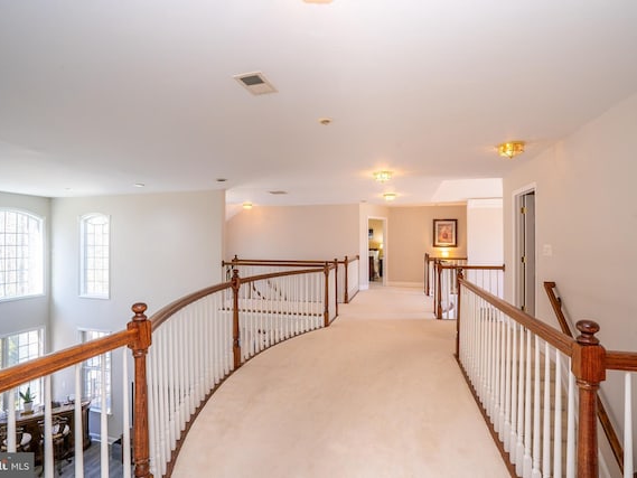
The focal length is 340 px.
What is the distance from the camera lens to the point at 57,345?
25.9ft

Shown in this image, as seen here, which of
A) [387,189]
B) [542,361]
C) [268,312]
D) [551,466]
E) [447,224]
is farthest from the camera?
[447,224]

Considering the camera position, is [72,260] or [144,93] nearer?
[144,93]

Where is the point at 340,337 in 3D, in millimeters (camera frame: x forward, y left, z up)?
(4840, -319, -1413)

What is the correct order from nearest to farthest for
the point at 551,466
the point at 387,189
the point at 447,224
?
the point at 551,466 < the point at 387,189 < the point at 447,224

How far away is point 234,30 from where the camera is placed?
66.5 inches

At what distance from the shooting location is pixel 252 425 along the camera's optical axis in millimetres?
2708

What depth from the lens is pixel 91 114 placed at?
2.77 meters

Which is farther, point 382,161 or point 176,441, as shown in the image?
point 382,161

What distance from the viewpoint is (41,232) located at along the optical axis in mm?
7840

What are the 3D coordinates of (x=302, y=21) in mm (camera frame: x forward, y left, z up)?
(1624, 76, 1046)

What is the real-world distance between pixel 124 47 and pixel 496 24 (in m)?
1.93

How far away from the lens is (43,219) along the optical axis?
309 inches

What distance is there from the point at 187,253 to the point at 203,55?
565 centimetres

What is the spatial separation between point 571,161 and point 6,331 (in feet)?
33.2

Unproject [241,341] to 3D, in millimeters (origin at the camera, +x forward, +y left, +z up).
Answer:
(4203, 967, -1288)

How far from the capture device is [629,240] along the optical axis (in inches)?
100

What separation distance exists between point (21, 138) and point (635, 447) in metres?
5.97

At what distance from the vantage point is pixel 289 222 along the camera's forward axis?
31.1 ft

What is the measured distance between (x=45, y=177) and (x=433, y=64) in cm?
623

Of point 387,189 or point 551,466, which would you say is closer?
point 551,466

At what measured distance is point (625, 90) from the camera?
237 centimetres

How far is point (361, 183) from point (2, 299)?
7765mm
